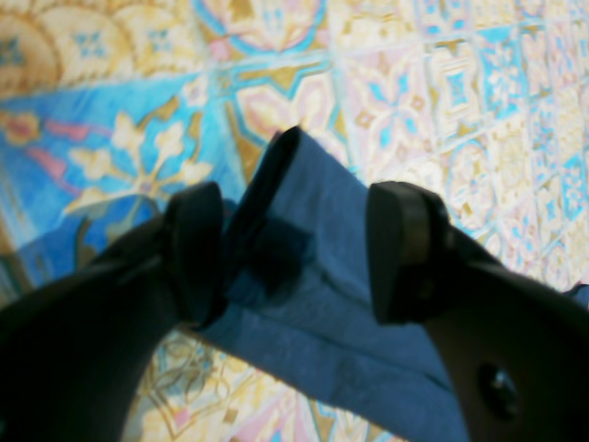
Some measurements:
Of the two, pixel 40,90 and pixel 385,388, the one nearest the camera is pixel 40,90.
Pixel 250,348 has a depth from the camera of 0.17 m.
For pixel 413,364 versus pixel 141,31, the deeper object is pixel 413,364.
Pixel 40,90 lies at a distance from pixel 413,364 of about 0.26 m.
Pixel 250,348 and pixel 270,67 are 0.15 m apart.
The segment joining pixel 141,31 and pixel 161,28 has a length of 0.01 m.
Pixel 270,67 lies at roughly 0.18 m from the camera.
